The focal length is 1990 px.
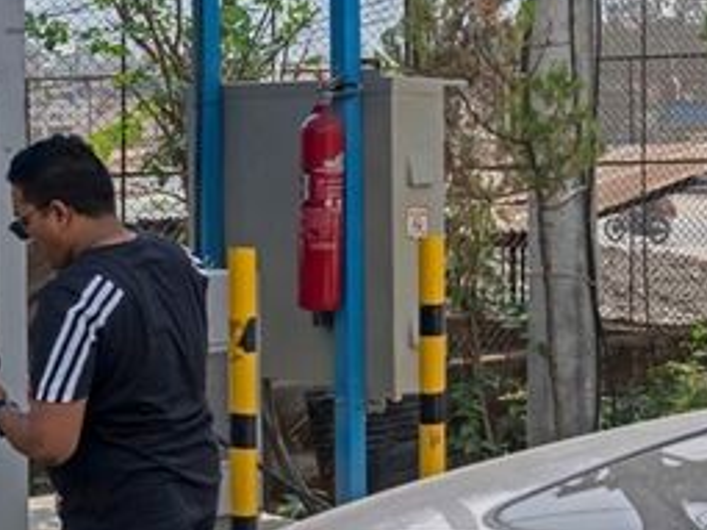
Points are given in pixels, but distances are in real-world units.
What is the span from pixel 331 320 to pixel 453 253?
3.42 m

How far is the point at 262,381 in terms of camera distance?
753 cm

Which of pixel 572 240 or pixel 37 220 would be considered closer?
pixel 37 220

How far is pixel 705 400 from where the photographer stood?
10.4m

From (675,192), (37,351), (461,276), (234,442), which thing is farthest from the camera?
(675,192)

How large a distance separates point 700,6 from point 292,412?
6.54 metres

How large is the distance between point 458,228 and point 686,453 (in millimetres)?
8385

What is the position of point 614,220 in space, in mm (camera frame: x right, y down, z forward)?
(1927, -330, 15339)

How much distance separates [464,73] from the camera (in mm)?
10407

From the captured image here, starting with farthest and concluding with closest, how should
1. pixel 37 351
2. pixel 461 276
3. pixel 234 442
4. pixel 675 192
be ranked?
pixel 675 192, pixel 461 276, pixel 234 442, pixel 37 351

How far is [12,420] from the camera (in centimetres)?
467

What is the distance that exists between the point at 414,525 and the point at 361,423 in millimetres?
5434

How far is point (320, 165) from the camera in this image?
6.87 metres

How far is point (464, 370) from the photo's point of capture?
11.3 metres

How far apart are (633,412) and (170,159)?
326 centimetres

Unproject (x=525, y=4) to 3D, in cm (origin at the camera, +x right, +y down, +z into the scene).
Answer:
(87, -133, 1042)

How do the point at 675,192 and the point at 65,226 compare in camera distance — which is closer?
the point at 65,226

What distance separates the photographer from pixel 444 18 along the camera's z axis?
1037 centimetres

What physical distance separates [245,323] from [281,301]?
81 centimetres

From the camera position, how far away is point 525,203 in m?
11.3

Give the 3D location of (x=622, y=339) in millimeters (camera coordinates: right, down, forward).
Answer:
(1661, 470, 12806)

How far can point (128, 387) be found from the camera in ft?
15.2

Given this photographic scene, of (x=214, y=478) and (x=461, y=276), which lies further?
(x=461, y=276)
